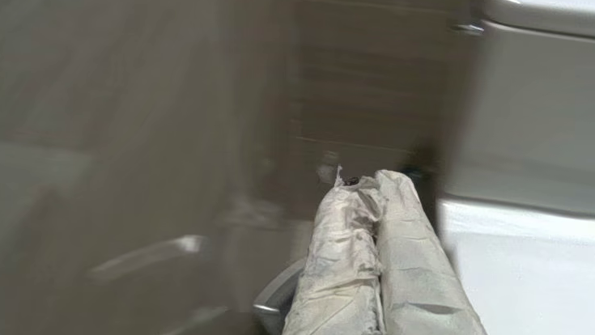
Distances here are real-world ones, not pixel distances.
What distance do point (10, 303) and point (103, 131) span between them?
0.427ft

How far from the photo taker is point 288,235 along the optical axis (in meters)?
1.129

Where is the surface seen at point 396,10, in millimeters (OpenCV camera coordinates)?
(160, -252, 870)

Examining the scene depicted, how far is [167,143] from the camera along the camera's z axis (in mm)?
480

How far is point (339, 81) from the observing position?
38.75 inches

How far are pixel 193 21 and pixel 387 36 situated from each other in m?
0.472

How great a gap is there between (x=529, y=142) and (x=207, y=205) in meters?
0.413

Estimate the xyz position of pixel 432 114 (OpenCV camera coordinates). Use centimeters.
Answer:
(25.6, -9.9, 100.1)

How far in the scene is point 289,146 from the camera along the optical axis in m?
1.099

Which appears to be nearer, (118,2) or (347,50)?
(118,2)

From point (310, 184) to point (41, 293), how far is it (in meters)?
0.887

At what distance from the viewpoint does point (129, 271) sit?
42.1cm

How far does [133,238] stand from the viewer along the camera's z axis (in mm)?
423

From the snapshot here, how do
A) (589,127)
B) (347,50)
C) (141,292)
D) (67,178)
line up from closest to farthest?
(67,178) < (141,292) < (589,127) < (347,50)

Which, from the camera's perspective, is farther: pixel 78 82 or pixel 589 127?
pixel 589 127

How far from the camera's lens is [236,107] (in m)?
0.687

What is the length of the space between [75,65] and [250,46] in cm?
41.5

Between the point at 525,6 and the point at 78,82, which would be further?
the point at 525,6

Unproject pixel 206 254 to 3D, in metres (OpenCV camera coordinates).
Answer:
(-0.106, 0.103, 0.619)

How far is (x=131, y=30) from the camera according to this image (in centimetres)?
39.4

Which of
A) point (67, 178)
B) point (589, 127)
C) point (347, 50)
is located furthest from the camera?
point (347, 50)

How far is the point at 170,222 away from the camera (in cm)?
50.0

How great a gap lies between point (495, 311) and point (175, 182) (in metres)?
0.415
